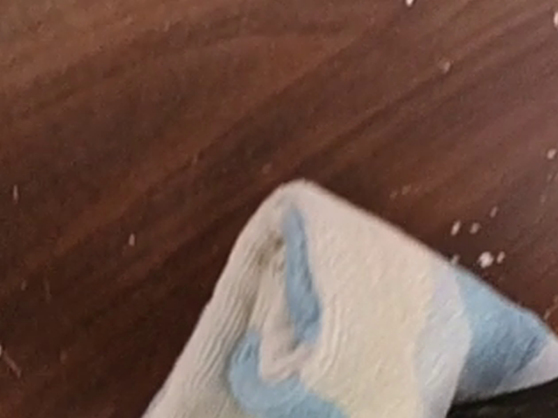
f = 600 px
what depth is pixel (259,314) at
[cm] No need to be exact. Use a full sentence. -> Pixel (259,314) is at a depth of 15 cm.
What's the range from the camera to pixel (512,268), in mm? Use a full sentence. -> Pixel (512,268) lies at roughly 191 mm from the camera.
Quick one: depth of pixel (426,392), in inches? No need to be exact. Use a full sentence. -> The estimated depth of pixel (426,392) from the camera is 5 in.
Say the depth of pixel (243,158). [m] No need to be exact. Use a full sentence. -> Looking through the camera, pixel (243,158) is about 0.17 m away.
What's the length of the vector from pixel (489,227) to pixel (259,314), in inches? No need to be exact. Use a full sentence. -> The distance of pixel (489,227) from pixel (259,314) is about 3 in.
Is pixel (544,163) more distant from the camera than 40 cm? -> no
